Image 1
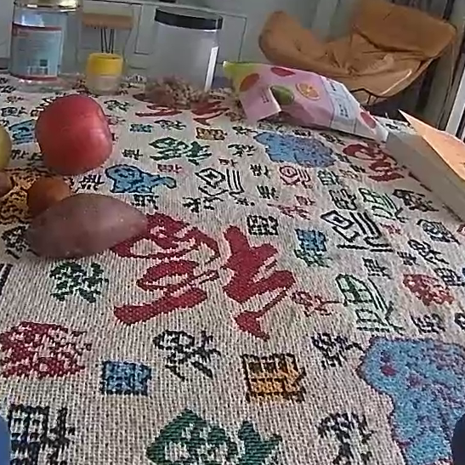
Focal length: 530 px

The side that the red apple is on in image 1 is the left.
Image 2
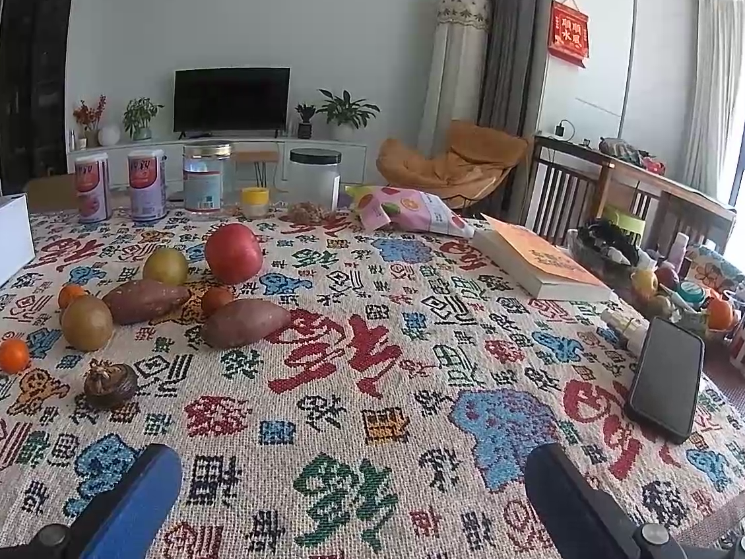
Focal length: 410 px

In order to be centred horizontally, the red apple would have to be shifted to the right.
